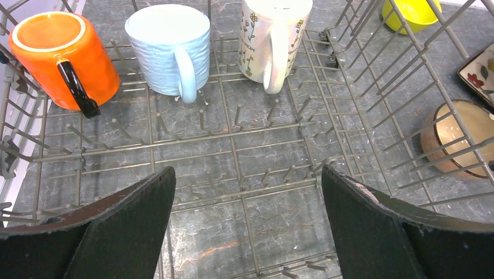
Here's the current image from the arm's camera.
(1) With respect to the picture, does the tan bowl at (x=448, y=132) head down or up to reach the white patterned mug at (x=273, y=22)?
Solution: up
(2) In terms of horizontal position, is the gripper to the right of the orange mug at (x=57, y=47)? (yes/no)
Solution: yes
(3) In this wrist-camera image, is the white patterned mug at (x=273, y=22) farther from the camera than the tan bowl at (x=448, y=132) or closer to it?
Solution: closer
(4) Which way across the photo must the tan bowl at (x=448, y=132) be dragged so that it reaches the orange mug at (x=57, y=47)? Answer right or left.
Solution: left
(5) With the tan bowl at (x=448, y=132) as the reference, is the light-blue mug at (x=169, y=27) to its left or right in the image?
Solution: left
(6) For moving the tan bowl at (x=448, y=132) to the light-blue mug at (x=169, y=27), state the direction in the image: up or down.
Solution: up
